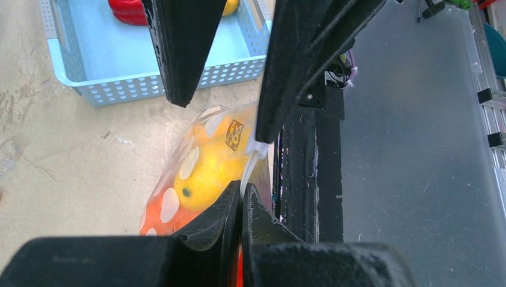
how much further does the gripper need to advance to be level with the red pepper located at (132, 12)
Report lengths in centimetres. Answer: about 33 centimeters
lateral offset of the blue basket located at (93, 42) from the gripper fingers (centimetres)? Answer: 24 centimeters left
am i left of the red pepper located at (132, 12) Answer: no
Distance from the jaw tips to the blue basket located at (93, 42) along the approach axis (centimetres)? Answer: about 30 centimeters
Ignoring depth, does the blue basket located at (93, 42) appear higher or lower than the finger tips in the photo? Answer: higher
